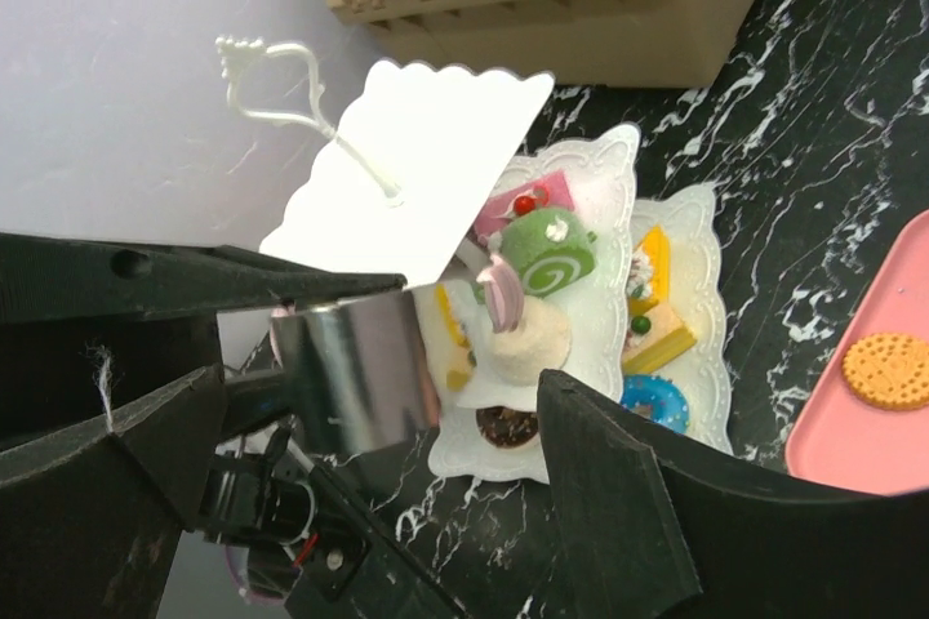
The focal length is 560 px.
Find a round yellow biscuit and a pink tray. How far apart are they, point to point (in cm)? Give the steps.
Round yellow biscuit: at (893, 366), depth: about 33.9 cm
Pink tray: at (858, 448), depth: about 34.2 cm
Gap across the image: about 5.4 cm
Depth gap = 34.2 - 33.9 = 0.3 cm
Distance = sqrt(gap across the image^2 + depth gap^2) = sqrt(5.4^2 + 0.3^2) = 5.4 cm
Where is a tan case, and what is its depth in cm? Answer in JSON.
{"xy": [649, 44], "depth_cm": 48.5}
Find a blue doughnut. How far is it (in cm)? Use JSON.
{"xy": [649, 392], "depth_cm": 40.5}
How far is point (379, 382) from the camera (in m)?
0.143
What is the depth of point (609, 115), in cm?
57.5
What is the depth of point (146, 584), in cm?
10.4
